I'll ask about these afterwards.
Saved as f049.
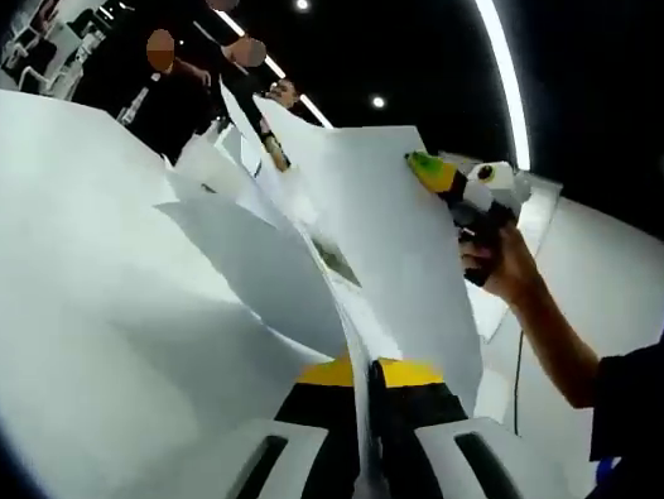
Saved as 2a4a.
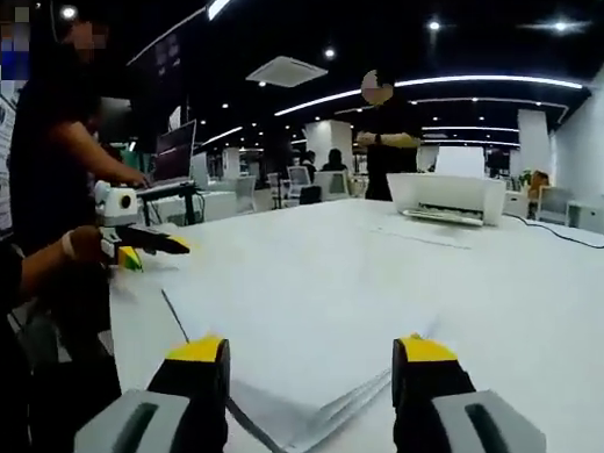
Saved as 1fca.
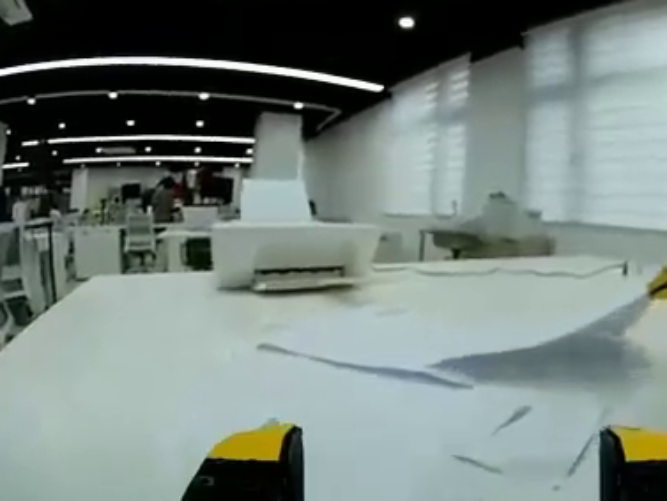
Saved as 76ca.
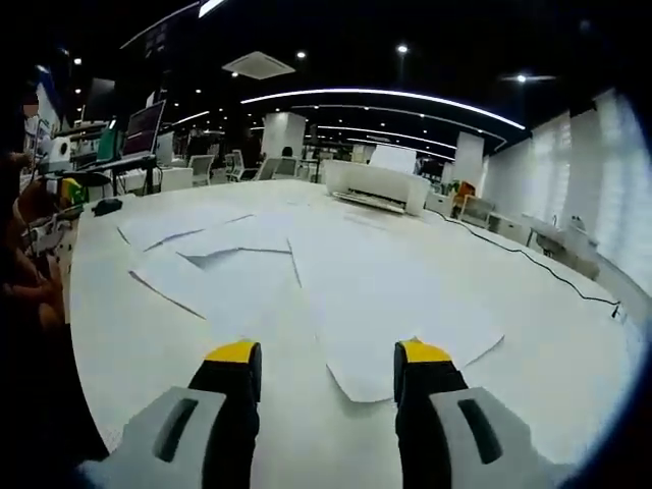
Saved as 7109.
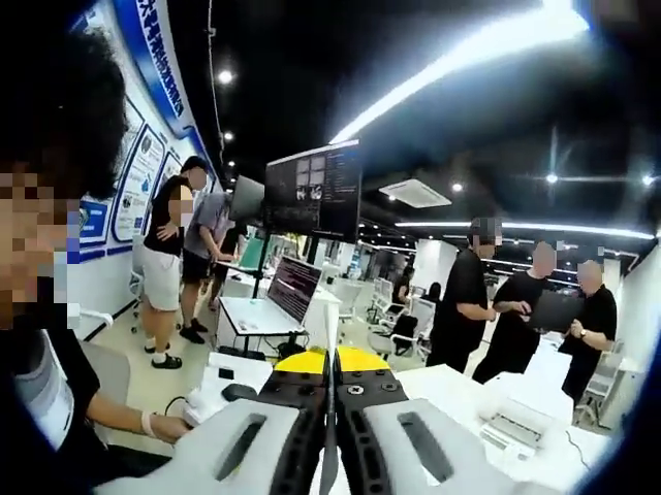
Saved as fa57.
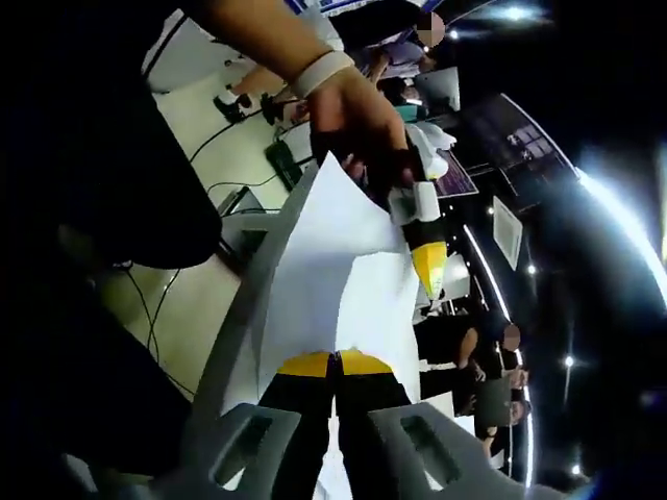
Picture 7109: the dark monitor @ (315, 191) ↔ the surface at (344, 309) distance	244.9 centimeters
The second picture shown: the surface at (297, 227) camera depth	68.6 centimeters
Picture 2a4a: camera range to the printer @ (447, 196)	70.9 centimeters
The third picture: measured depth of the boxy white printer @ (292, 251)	91.6 centimeters
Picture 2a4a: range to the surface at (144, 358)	16.4 centimeters
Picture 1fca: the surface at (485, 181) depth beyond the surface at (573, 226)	83.3 centimeters
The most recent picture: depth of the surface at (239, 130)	133.8 centimeters
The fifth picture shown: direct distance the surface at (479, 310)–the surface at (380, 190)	286.4 centimeters
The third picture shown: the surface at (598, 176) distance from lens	210.7 centimeters
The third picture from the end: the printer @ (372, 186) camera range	79.8 centimeters
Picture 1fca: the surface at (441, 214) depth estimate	372.4 centimeters
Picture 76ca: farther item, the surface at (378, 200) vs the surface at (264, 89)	the surface at (264, 89)
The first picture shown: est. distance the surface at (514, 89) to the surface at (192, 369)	230.7 centimeters
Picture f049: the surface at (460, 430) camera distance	5.0 centimeters
